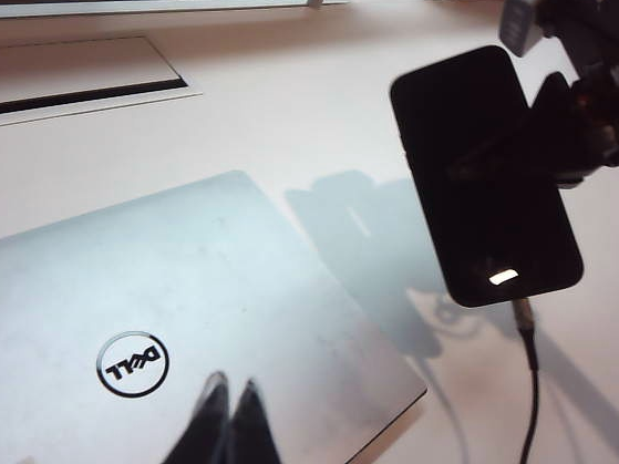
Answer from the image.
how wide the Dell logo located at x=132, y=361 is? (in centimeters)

Just about 4.0 cm.

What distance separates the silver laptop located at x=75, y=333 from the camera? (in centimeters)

The depth is 29.1 cm.

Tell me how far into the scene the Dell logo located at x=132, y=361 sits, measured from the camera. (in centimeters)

Around 29.0 cm.

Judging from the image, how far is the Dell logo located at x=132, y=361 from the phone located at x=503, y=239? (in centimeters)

Best guess: 23.6 cm.

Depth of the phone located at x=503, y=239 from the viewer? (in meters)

The depth is 0.316 m.

